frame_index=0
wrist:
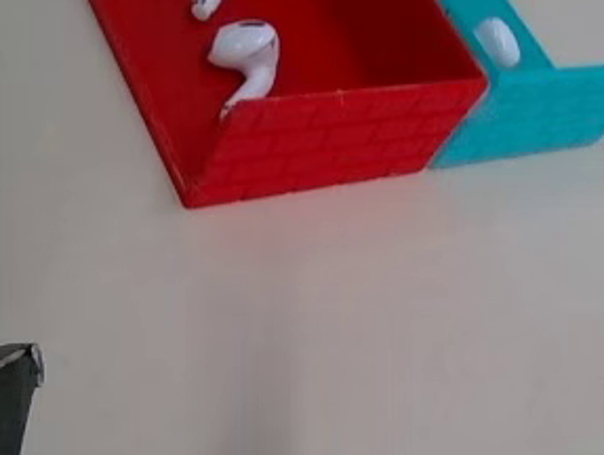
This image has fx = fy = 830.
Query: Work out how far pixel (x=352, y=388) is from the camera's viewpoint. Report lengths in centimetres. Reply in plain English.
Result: Around 18.5 centimetres.
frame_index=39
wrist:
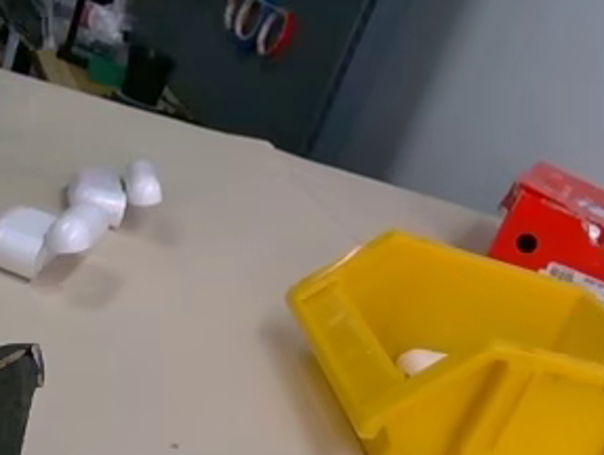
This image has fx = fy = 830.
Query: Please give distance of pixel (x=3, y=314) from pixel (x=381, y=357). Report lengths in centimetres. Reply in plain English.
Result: I get 17.1 centimetres.
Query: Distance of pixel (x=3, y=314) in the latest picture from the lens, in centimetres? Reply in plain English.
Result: Somewhere near 36.2 centimetres.
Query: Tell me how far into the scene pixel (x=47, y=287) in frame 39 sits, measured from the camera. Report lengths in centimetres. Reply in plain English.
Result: Looks like 40.2 centimetres.
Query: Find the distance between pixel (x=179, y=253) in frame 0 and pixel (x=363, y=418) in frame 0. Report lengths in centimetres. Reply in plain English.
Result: Best guess: 5.5 centimetres.
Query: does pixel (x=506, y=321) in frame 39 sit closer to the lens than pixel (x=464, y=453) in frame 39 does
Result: no
